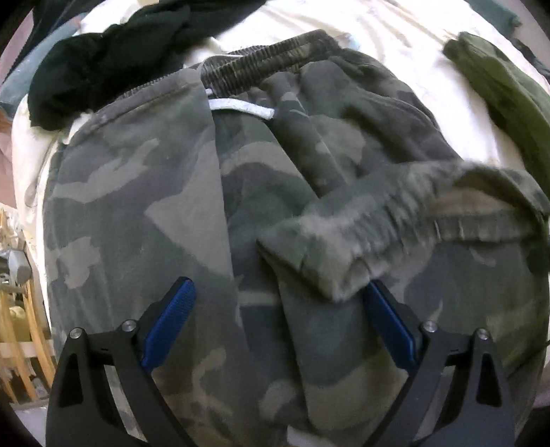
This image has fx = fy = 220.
Q1. How far into the scene is the spot at column 389, row 386, counting from the camera?
A1. 0.084 meters

Q2. distance camera the spot at column 170, row 161
A2. 0.136 meters

Q3. Which of these is closer to the viewer: the spot at column 260, row 306 or the spot at column 157, row 87?
A3. the spot at column 260, row 306

